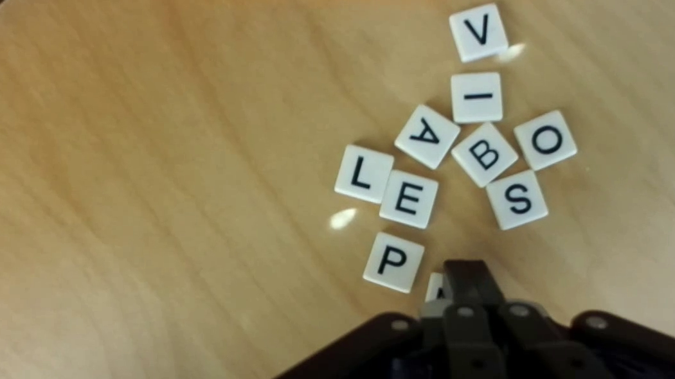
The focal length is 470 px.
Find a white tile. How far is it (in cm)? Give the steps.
Position in the image: (427, 137)
Edges: (414, 158), (440, 115)
Size in the image = √((440 - 414)² + (158 - 115)²) = 50 px
Physical size ≈ 1.9 cm
Distance from the camera = focal length × physical size / size in the image = 470 × 1.9 / 50 = 17.9 cm
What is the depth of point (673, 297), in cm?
18.1
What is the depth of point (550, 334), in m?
0.116
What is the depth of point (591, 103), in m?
0.184
